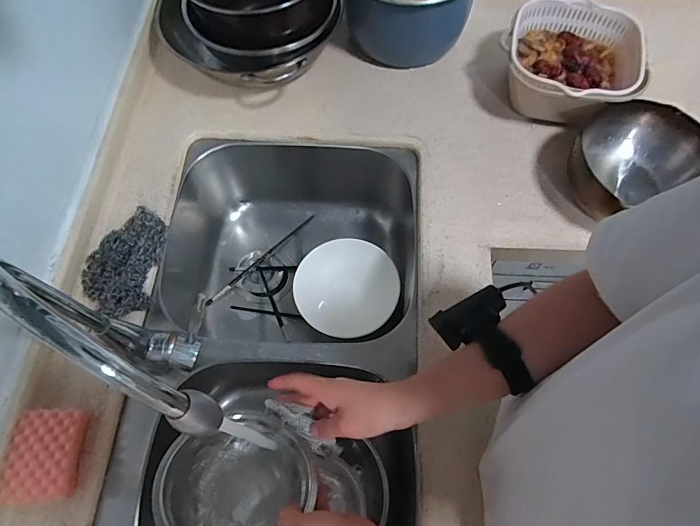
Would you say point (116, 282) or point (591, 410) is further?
point (116, 282)

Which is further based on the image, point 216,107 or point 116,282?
point 216,107

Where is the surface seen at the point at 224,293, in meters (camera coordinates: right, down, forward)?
(-0.235, 0.059, 0.766)

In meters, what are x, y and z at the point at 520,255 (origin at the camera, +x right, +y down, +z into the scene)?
(0.255, -0.009, 0.627)

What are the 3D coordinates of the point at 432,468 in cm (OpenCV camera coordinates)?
(9.9, 24.6, 48.1)

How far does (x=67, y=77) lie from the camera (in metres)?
0.59

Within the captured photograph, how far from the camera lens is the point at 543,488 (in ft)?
0.86

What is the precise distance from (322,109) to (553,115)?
1.251ft

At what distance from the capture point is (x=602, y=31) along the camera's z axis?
2.463ft

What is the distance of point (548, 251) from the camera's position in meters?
0.61

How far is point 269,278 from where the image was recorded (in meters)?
0.80

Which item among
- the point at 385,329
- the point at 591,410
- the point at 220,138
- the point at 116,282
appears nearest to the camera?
the point at 591,410

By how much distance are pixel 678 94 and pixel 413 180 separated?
568mm

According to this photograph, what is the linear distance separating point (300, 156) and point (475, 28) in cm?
46.2

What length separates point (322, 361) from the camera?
55.4 cm

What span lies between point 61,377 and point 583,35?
99.0cm

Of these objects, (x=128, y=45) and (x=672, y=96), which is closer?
(x=128, y=45)

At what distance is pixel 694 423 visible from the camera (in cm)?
17.6

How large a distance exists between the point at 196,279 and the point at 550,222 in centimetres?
63.4

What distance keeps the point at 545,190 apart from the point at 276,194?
0.50 meters

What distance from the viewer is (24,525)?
1.467ft

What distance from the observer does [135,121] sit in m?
0.70

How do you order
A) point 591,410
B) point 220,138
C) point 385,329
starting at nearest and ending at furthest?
point 591,410
point 385,329
point 220,138
